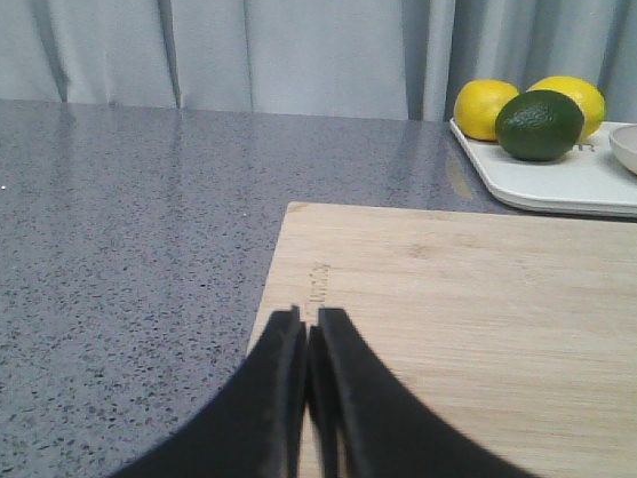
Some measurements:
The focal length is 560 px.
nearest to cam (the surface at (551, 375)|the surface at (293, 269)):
The surface at (551, 375).
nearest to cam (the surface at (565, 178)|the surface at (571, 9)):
The surface at (565, 178).
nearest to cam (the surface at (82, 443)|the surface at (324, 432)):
The surface at (324, 432).
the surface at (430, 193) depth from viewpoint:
18 inches.
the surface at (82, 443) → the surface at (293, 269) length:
5 inches.
